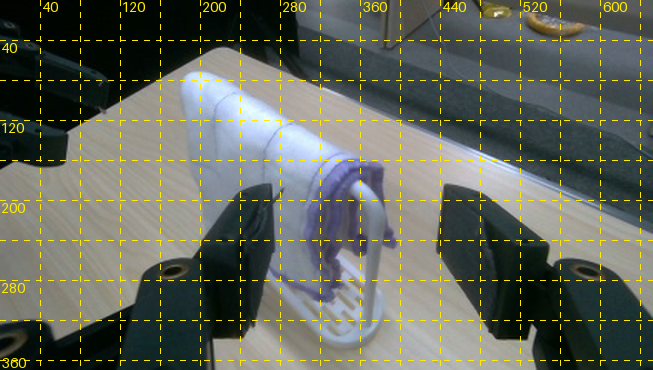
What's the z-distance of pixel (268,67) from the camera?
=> Looking through the camera, pixel (268,67) is about 22.3 inches away.
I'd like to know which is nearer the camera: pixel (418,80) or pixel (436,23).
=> Looking at pixel (418,80) and pixel (436,23), what sits nearer the lens is pixel (418,80).
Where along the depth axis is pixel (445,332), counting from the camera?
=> Pixel (445,332) has a depth from the camera of 11.3 inches.
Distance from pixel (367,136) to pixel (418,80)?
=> Pixel (367,136) lies at a distance from pixel (418,80) of about 47.7 inches.
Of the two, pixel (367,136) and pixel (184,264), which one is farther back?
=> Between pixel (367,136) and pixel (184,264), the more distant from the lens is pixel (367,136).
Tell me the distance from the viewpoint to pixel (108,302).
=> Looking through the camera, pixel (108,302) is about 12.9 inches away.
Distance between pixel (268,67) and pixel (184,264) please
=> A string stretched from pixel (268,67) to pixel (184,264) would measure 21.7 inches.
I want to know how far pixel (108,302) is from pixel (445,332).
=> The real-world distance between pixel (108,302) and pixel (445,332) is approximately 12.6 inches.
